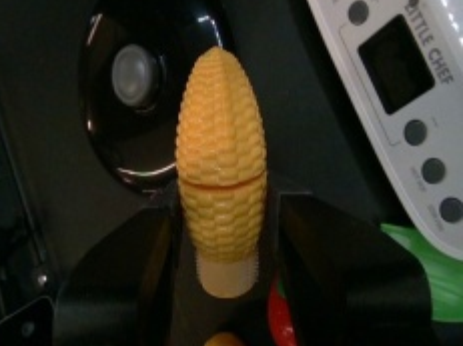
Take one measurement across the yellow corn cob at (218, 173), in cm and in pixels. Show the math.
Real span ≈ 3.3 cm
Opposite edges: (179, 173), (265, 173)
Apparent span = 265 - 179 = 86 px
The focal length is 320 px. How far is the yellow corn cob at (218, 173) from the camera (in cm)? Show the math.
Distance from the camera = focal length × real span / apparent span = 320 × 3.3 / 86 = 12.3 cm
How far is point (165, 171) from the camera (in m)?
0.201
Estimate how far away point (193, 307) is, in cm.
21.1
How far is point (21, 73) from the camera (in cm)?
26.5
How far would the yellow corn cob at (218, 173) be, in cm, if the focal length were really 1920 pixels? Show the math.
Distance from the camera = focal length × real span / apparent span = 1920 × 3.3 / 86 = 73.7 cm
